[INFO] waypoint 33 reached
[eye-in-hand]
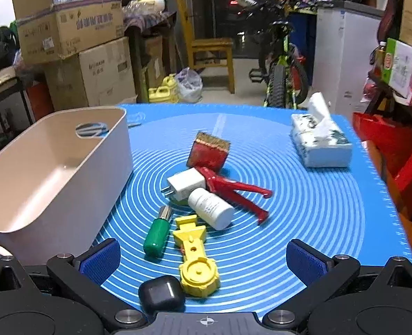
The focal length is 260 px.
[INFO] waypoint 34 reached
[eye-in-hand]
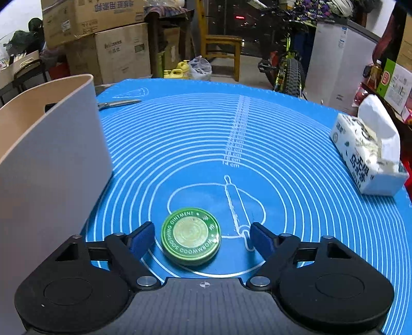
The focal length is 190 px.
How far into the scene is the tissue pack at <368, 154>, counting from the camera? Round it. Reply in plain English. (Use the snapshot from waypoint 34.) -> From where the picture was taken, the tissue pack at <368, 154> is about 18cm away.
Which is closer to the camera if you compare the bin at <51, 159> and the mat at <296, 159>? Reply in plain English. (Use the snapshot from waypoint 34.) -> From the camera's viewpoint, the closer of the bin at <51, 159> and the mat at <296, 159> is the bin.
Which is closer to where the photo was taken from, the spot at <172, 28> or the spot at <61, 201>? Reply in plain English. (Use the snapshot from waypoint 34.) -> For the spot at <172, 28> versus the spot at <61, 201>, closer to the camera is the spot at <61, 201>.
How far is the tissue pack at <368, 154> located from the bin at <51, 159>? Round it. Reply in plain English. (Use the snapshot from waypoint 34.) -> The vector from the tissue pack at <368, 154> to the bin at <51, 159> has a length of 33cm.
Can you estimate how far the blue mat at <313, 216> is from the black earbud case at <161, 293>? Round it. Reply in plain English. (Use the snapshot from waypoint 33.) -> Between the black earbud case at <161, 293> and the blue mat at <313, 216>, the distance is 24cm.
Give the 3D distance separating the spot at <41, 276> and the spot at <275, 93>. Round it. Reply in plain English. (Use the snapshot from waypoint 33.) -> The actual distance between the spot at <41, 276> and the spot at <275, 93> is close to 89cm.
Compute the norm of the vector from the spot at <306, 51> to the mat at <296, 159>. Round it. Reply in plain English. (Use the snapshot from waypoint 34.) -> The spot at <306, 51> and the mat at <296, 159> sit about 186cm from each other.
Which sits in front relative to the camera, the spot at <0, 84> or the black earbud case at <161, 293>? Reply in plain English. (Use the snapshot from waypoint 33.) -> Between the spot at <0, 84> and the black earbud case at <161, 293>, the lens is nearest to the black earbud case at <161, 293>.
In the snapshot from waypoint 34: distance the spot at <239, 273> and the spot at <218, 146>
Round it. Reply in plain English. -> Measured in 3D, the distance from the spot at <239, 273> to the spot at <218, 146> is 16cm.
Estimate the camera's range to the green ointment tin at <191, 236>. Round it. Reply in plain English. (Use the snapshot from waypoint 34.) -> From the lens, the green ointment tin at <191, 236> is about 14cm away.
